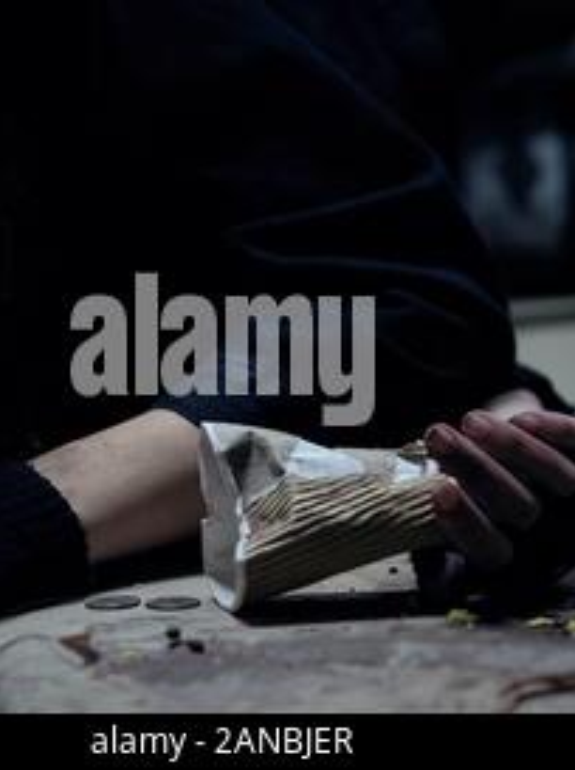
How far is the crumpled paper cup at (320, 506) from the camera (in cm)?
141.2
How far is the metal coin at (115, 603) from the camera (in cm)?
145.1
